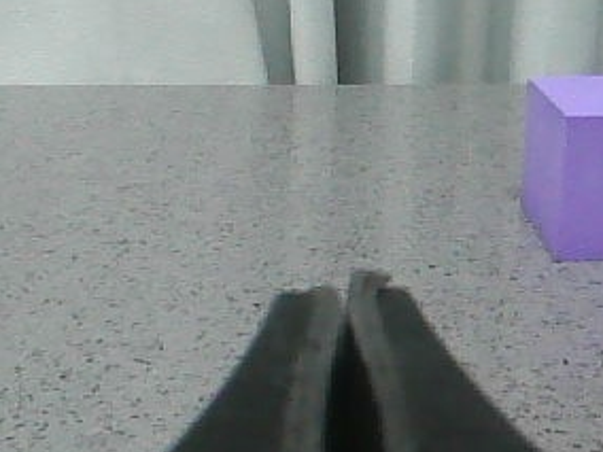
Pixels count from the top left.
1. Quick one: depth of the surface at (175, 232)? Report lengths in m. Return JSON.
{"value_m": 0.440}
2. Work out how far the surface at (472, 353) is from the camera's viewpoint. Report lengths in m. Return JSON.
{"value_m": 0.344}
3. Checking: how far is the surface at (453, 425) from my camera right now? Report lengths in m. Return JSON.
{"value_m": 0.083}
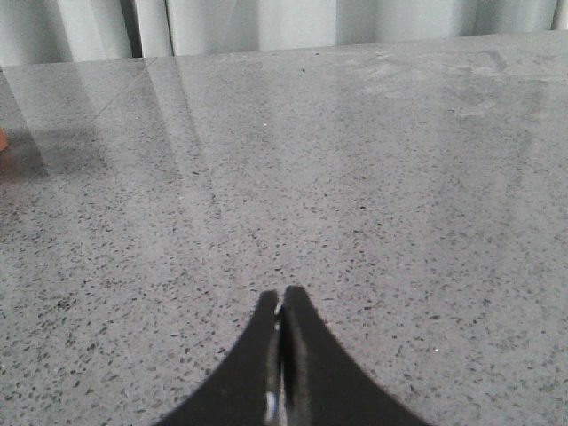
4. Quick one: depth of the surface at (508, 329)? Report lengths in m. Return JSON.
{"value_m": 0.182}
5. Work out how far the surface at (240, 55) is from the camera's viewpoint. Report lengths in m. Return JSON.
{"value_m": 0.600}
6. Checking: how far is the surface at (357, 381) from my camera right now? Report lengths in m. Return JSON.
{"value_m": 0.072}
